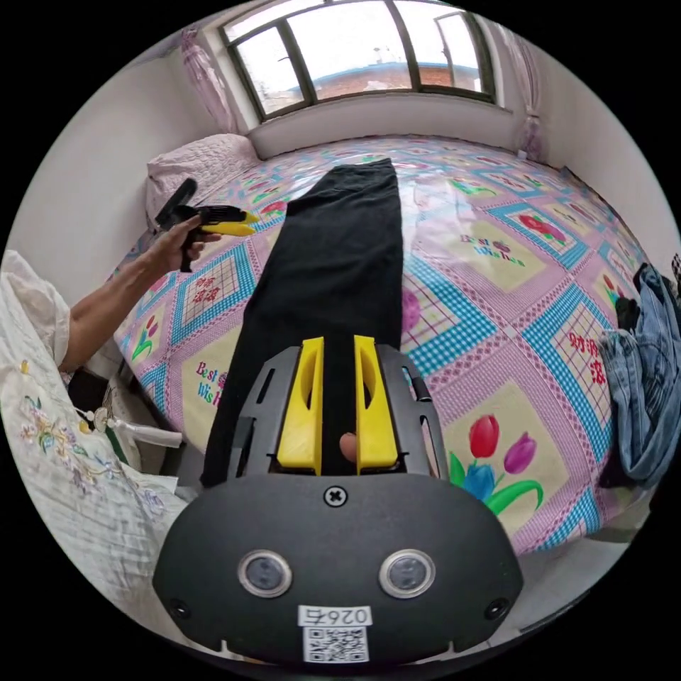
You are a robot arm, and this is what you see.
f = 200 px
**Question:** The surface at <423, 225> — depth?
**Answer:** 38.2 cm

**Question:** does the surface at <345, 270> sit further than 56 cm away from the lens
**Answer:** No

**Question:** Estimate the camera's range to the surface at <179, 413>.
**Answer:** 30.1 cm

**Question:** Which sits closer to the camera, the surface at <235, 413> or the surface at <460, 262>, in this frame?
**Answer:** The surface at <235, 413>

**Question:** Estimate how far the surface at <196, 377> lies from the surface at <345, 270> in the physical scene.
**Answer:** 34.5 cm

**Question:** Estimate depth: the surface at <196, 377>.
**Answer:** 32.9 cm

